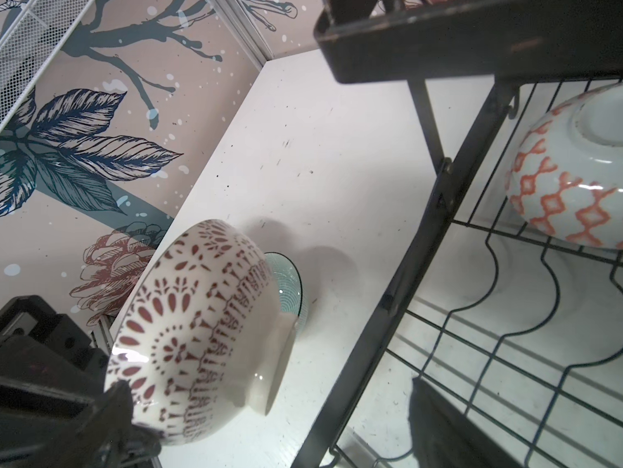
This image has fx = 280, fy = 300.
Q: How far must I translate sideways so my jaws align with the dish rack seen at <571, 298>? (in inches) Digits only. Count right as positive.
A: 8.6
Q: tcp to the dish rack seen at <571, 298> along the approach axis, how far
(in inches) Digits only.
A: 4.0
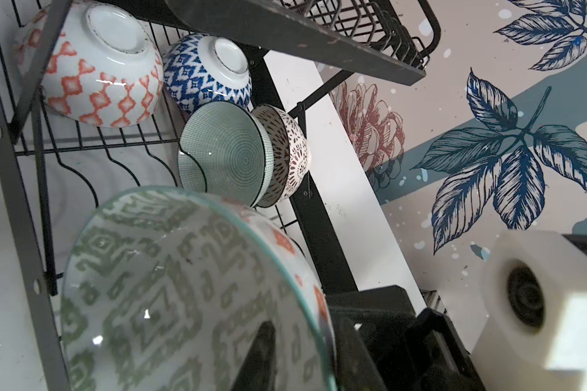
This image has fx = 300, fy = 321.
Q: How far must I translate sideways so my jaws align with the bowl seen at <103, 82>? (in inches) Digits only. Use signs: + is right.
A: -6.5
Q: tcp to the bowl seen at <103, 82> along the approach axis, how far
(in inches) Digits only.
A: 7.2
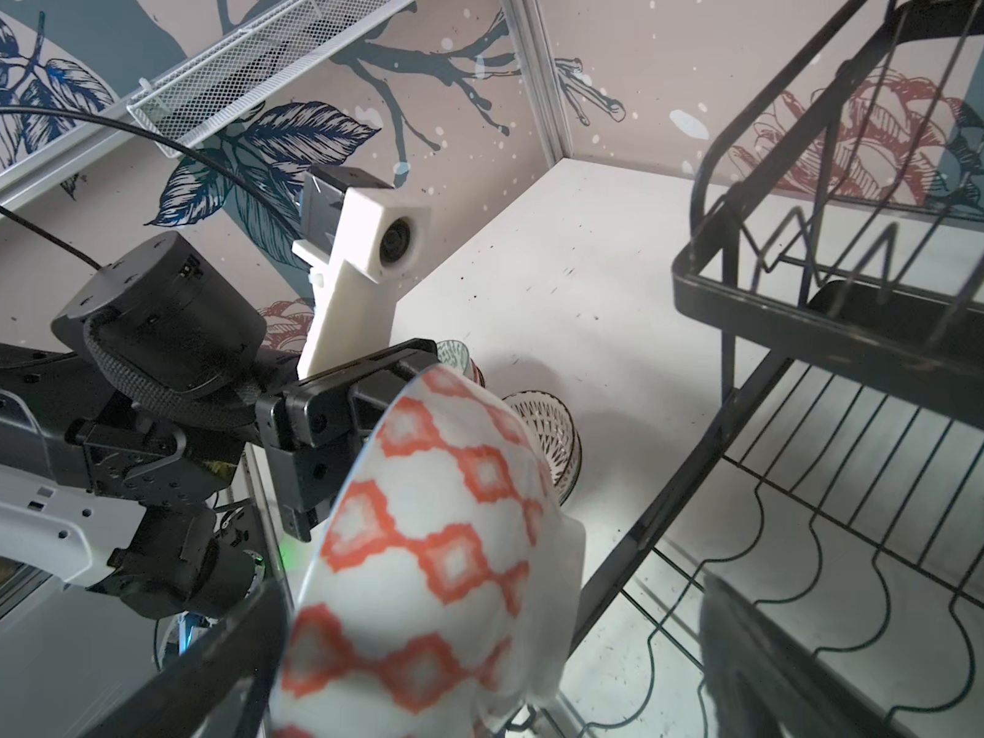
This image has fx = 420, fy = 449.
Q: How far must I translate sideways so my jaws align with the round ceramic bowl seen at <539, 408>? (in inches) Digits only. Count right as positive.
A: 1.6
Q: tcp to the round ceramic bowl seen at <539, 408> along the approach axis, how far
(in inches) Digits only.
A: 10.2
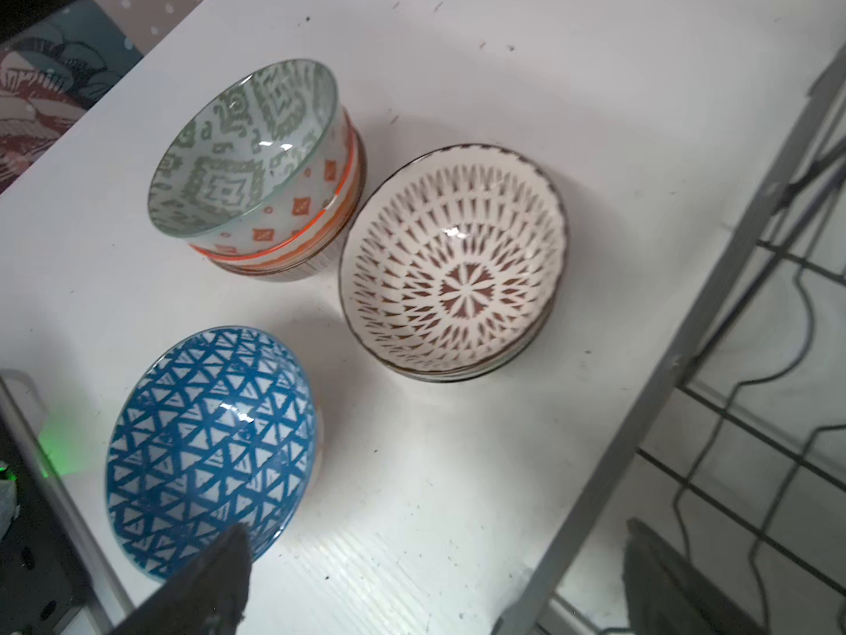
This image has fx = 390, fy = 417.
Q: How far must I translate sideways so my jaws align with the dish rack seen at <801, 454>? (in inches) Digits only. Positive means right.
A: 6.7
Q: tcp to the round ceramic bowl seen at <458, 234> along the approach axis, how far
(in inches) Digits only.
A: 6.6
